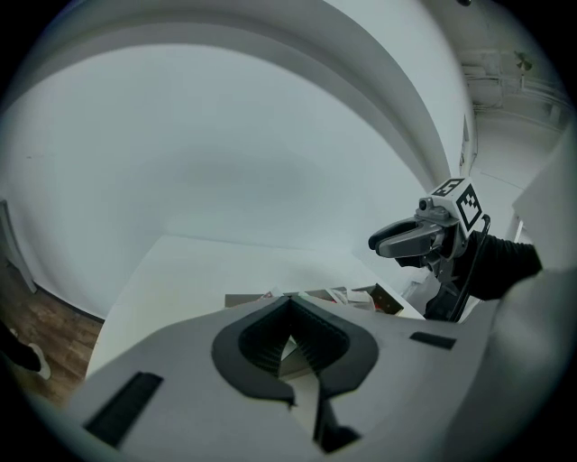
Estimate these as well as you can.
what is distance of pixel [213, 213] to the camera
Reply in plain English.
In camera coordinates, pixel [213, 213] has a depth of 37.8 cm.
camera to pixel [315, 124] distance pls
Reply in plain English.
Pixel [315, 124] is at a depth of 36.5 cm.
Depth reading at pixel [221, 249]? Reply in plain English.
The range from the camera to pixel [221, 249] is 37.9 cm.
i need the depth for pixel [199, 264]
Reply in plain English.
The z-distance from the camera to pixel [199, 264] is 29.3 cm.
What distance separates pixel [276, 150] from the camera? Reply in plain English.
The depth of pixel [276, 150] is 36.5 cm.
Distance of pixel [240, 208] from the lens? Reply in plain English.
The camera is separated from pixel [240, 208] by 40.2 cm.
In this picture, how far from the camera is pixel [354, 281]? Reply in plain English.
Pixel [354, 281] appears at a camera distance of 44.1 cm.
